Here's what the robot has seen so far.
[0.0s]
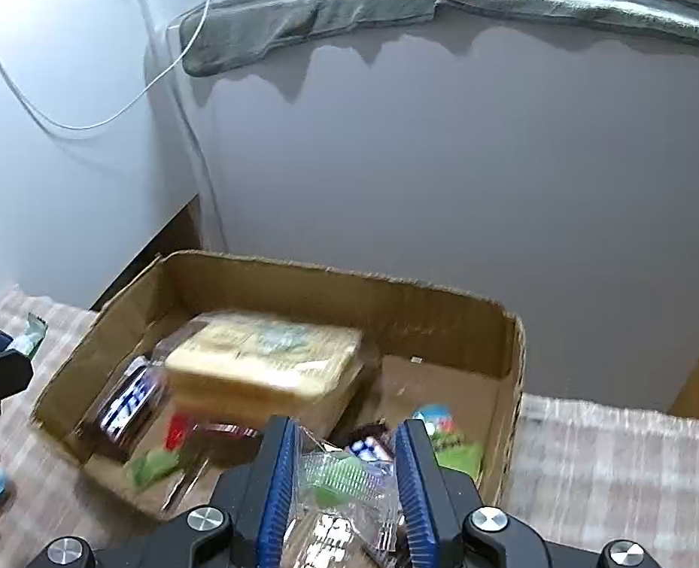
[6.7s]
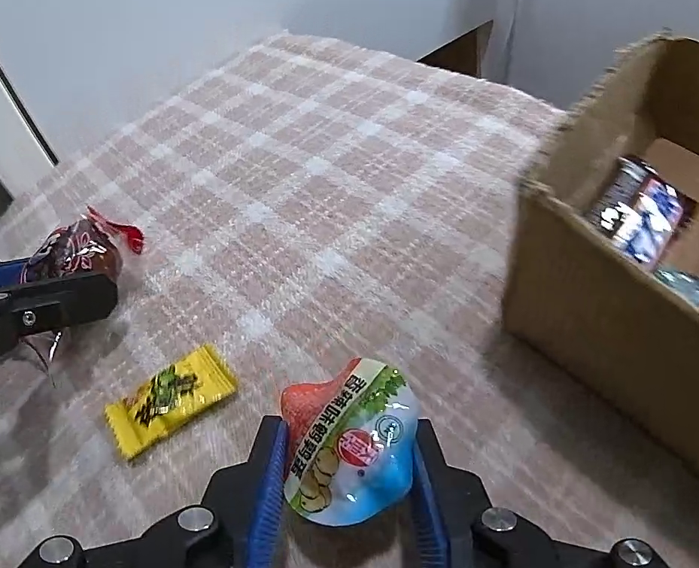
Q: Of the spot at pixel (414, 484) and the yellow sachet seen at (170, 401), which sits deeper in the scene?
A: the yellow sachet seen at (170, 401)
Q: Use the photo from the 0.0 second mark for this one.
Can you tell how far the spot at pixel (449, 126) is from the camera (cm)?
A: approximately 58.8 centimeters
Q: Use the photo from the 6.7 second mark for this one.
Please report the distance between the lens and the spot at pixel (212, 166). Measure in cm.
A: approximately 23.4 centimeters
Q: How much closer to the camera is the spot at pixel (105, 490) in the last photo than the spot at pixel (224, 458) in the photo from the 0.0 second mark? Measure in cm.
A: 11.4 centimeters
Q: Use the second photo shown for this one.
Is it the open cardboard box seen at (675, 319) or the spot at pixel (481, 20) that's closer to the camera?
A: the open cardboard box seen at (675, 319)
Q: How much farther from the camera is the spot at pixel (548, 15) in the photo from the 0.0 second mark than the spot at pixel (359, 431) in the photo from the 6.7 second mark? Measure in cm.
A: 34.1 centimeters
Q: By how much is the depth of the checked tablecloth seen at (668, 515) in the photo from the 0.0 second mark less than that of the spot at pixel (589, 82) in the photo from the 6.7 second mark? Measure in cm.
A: 37.2 centimeters
